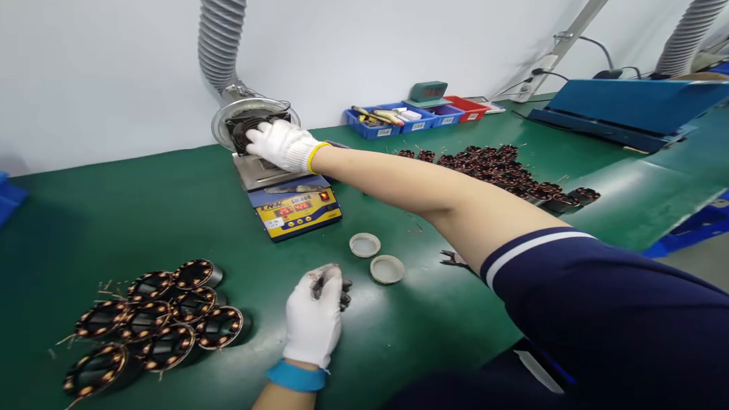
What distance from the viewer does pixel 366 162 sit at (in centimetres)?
23.7

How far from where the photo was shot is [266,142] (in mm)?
289

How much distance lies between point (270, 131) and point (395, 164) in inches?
7.92

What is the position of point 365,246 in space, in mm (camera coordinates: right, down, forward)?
(-1, 93, 383)

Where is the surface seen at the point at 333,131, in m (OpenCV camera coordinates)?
(-0.114, -0.349, 0.730)

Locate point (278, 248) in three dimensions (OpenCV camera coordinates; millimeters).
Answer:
(-157, 105, 384)

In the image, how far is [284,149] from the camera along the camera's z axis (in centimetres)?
28.5

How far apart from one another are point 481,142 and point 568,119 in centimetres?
36.9

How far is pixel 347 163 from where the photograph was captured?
0.818 feet

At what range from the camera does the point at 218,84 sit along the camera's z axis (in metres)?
0.43

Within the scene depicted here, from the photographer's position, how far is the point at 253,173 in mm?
375

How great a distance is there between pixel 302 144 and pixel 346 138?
1.465 ft

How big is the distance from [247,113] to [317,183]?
0.728 feet

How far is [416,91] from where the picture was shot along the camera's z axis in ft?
2.58

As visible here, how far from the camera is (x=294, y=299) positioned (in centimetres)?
25.8

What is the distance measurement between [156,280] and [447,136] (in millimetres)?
887

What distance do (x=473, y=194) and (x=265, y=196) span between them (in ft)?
1.02

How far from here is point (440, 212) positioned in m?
0.21
